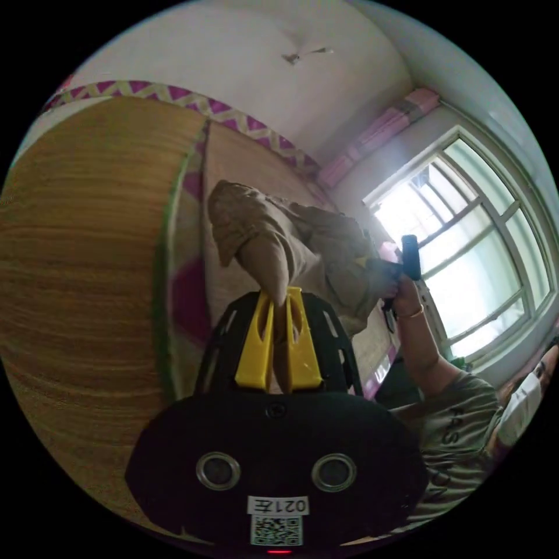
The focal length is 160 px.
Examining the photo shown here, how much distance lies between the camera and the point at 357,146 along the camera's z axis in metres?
1.465

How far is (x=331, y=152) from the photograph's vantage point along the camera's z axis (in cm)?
174.3

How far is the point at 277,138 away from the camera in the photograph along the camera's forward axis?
1420 millimetres

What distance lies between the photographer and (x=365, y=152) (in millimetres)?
1503

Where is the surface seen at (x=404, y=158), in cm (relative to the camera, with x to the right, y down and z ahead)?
(144.2, -149.6, 125.9)

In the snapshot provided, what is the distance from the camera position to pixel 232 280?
31.6 centimetres

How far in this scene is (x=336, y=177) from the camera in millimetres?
1796

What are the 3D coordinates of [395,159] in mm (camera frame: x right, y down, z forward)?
(1341, -1507, 1337)

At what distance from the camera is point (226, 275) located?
1.025 ft

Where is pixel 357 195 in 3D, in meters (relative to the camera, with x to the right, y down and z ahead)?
(0.920, -1.108, 1.738)

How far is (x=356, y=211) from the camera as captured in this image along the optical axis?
1.794 m

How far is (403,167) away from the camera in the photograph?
1312 mm
